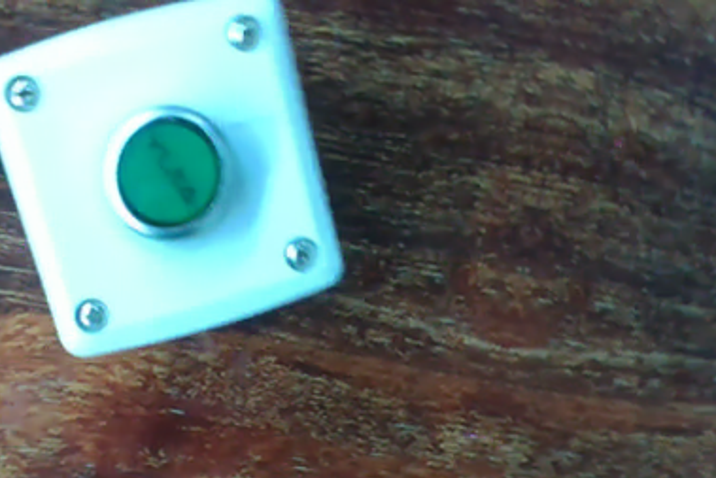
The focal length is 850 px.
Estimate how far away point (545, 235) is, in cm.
28.2
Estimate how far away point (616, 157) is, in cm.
28.1
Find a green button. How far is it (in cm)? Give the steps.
Location: (167, 169)
Edge pixels: (130, 212), (206, 135)
Span in pixels = sqrt((206 - 130)^2 + (212 - 135)^2) = 108 px
Actual span ≈ 2.3 cm
Distance from the camera = focal length * actual span / span in pixels = 850 * 2.3 / 108 = 18.1 cm
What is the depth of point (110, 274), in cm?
19.8
